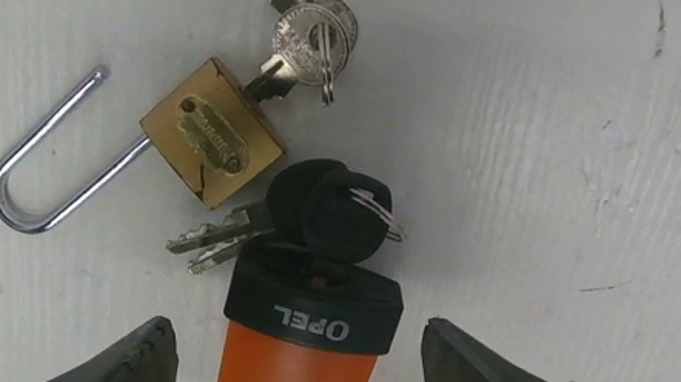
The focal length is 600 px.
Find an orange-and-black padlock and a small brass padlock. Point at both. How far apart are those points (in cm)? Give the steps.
Orange-and-black padlock: at (315, 321), depth ≈ 15.3 cm
Small brass padlock: at (208, 128), depth ≈ 15.0 cm
Offset in the image plane ≈ 5.5 cm
Depth offset = 15.3 - 15.0 = 0.3 cm
Total distance = √(offset in the image plane² + depth offset²) = √(5.5² + 0.3²) = 5.5 cm
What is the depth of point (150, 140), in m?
0.163
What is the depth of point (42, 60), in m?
0.159
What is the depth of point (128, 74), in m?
0.158
